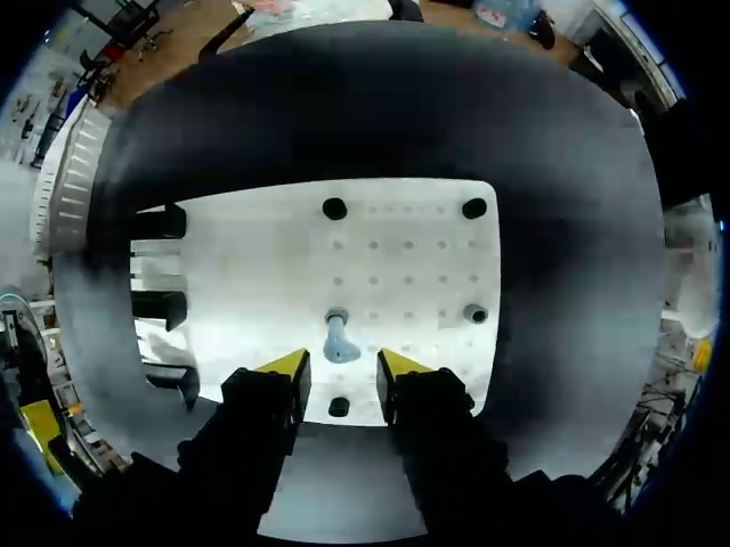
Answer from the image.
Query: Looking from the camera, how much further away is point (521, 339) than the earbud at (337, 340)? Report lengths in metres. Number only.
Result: 0.022
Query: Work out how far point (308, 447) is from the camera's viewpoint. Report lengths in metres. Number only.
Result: 0.147
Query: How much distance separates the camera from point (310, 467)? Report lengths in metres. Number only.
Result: 0.148
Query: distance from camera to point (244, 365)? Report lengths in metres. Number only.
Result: 0.144
